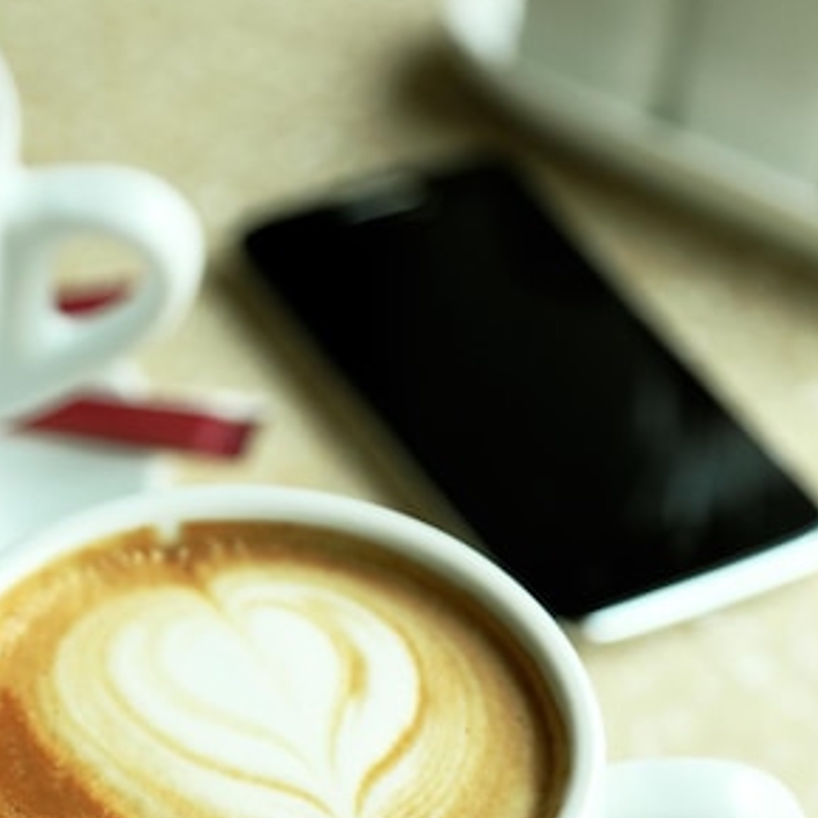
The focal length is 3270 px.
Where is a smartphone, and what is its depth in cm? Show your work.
Pixel: (534, 401)
Opposite edges: (291, 210), (765, 588)
Size in the image = √((765 − 291)² + (588 − 210)²) = 606 px
True size ≈ 11.5 cm
Depth = focal length × true size / size in the image = 3270 × 11.5 / 606 = 62.1 cm
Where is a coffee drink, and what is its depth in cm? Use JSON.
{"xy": [246, 743], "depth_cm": 44.0}
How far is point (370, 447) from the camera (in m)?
0.622
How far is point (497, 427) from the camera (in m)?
0.613
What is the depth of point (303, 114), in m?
0.718
